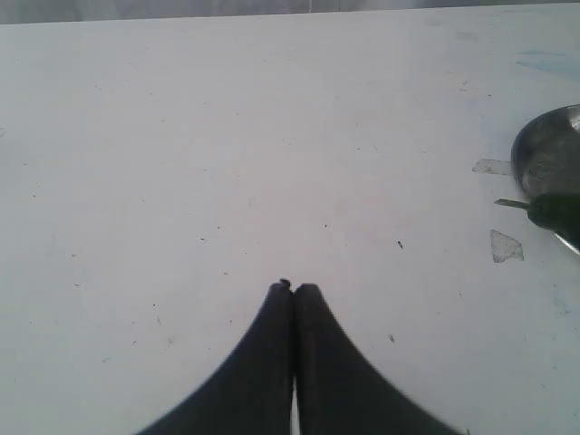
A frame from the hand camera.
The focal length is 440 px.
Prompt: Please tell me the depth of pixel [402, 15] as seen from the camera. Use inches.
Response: Approx. 26.3 in

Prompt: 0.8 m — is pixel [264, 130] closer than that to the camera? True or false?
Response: True

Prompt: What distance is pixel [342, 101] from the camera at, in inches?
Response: Approx. 19.5 in

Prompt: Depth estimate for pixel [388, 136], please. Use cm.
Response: Approx. 44.5 cm

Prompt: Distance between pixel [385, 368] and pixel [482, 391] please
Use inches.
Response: Approx. 2.1 in

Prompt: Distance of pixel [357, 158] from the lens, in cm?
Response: Approx. 41.8 cm

